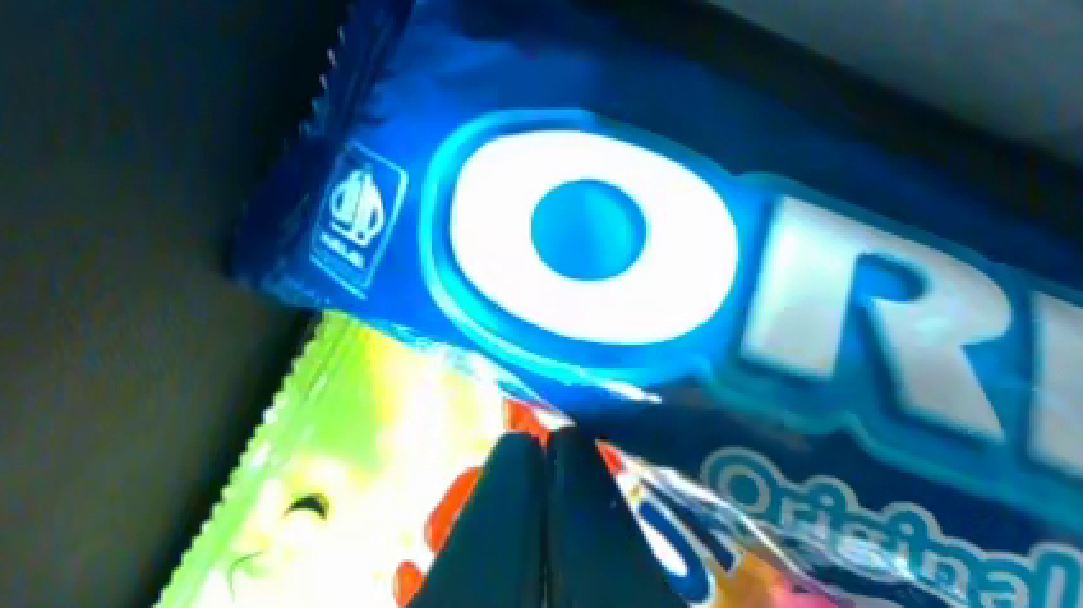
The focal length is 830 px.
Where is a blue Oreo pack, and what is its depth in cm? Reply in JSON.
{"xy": [1030, 466], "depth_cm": 8.1}
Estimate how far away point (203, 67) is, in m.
0.088
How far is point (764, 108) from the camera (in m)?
0.097
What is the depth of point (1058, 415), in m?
0.082
